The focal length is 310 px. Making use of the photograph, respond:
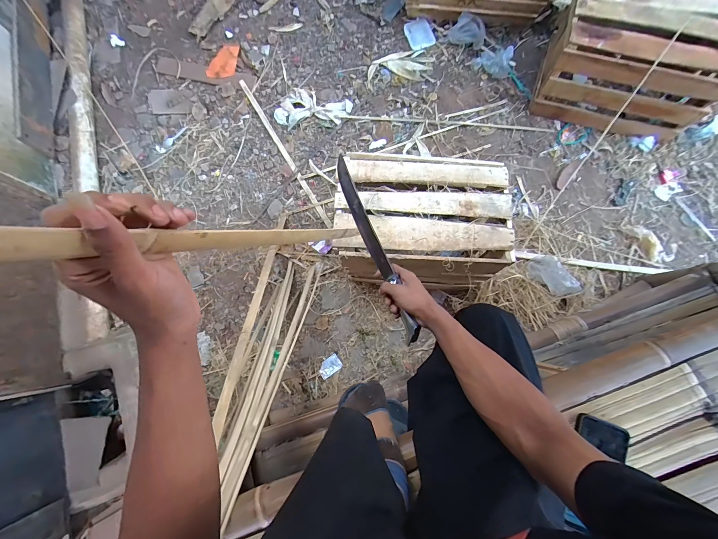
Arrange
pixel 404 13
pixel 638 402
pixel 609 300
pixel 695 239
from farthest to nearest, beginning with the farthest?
pixel 404 13, pixel 695 239, pixel 609 300, pixel 638 402

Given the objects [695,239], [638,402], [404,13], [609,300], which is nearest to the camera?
[638,402]

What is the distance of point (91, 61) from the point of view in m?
1.555

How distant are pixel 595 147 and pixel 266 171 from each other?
147.9cm

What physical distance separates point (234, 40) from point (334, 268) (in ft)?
4.352

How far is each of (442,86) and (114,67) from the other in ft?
5.402

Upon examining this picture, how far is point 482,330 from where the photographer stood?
0.554 metres

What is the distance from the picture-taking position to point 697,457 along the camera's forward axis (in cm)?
53.1

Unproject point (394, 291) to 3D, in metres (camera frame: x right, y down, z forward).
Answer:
(0.063, 0.039, 0.552)

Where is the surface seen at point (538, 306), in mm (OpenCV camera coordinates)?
(709, 147, 1221)

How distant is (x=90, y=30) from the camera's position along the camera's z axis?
158.6 centimetres

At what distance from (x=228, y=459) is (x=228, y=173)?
1204 mm

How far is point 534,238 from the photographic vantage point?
1.313m

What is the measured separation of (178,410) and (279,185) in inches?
49.45

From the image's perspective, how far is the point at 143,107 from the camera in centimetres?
150.4

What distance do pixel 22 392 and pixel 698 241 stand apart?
265.0cm

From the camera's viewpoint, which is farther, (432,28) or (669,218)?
(432,28)

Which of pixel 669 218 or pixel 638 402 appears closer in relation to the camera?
pixel 638 402

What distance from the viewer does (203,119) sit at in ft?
4.842

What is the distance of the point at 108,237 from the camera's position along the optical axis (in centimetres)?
18.6

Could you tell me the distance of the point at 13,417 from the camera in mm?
955

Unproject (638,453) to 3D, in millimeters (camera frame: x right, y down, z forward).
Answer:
(474, 312, 523)

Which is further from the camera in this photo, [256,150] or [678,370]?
[256,150]
